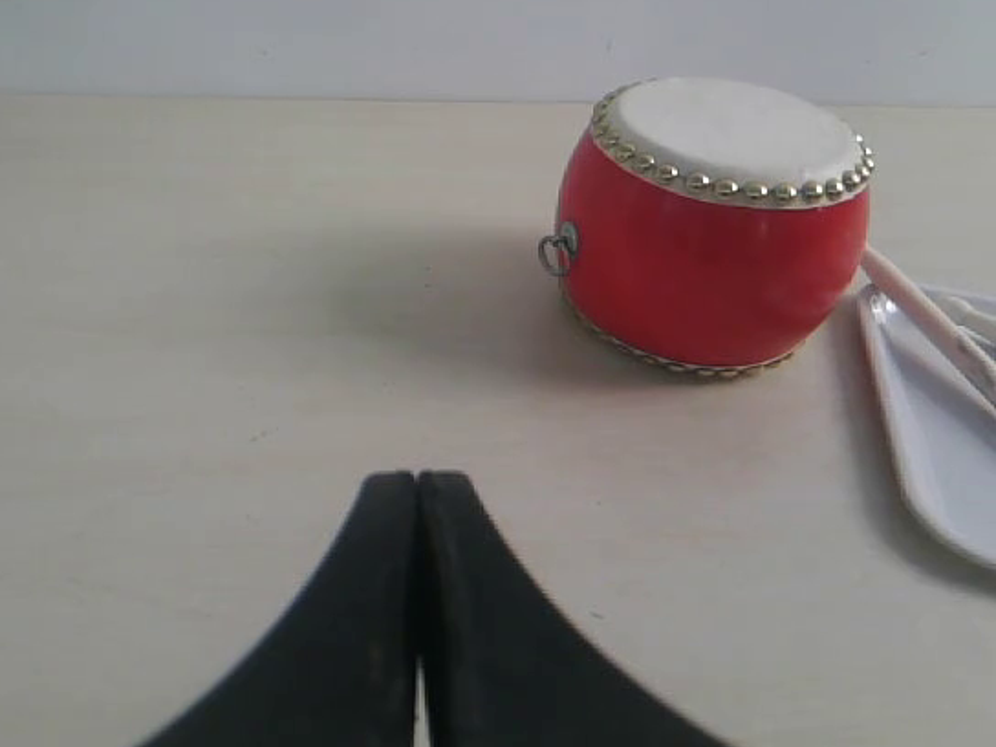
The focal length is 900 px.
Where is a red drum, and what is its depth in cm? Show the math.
Pixel: (705, 246)
Edge pixels: (566, 173), (853, 275)
Span in the image = √((853 - 566)² + (275 - 173)²) = 305 px
Actual span ≈ 13.3 cm
Depth = focal length × actual span / span in the image = 900 × 13.3 / 305 = 39.2 cm
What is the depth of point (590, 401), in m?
0.41
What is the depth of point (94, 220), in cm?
51.2
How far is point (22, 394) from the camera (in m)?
0.39
